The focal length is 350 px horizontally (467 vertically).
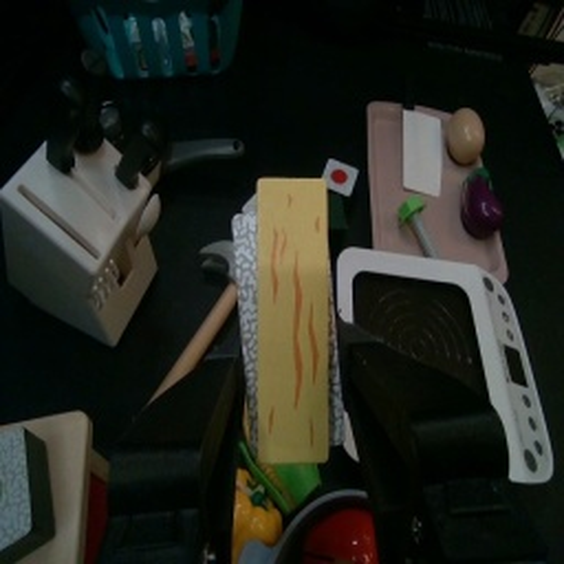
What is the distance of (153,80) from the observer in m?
0.46

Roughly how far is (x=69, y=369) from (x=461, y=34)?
634 mm

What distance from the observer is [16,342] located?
288mm

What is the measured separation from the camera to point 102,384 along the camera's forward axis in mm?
281

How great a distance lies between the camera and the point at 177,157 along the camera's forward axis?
357mm

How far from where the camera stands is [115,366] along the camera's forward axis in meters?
0.29

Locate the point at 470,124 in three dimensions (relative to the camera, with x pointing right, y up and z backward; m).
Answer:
(0.220, 0.141, -0.402)

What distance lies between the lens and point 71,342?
0.958ft

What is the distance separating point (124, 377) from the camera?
28.5 cm

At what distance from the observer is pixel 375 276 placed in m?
0.32

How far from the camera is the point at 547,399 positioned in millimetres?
312

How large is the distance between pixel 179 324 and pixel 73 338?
89 mm

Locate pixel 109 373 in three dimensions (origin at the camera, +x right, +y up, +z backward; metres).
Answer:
(-0.145, -0.055, -0.285)

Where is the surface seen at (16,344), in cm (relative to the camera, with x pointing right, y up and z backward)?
(-22.5, -3.8, -28.8)
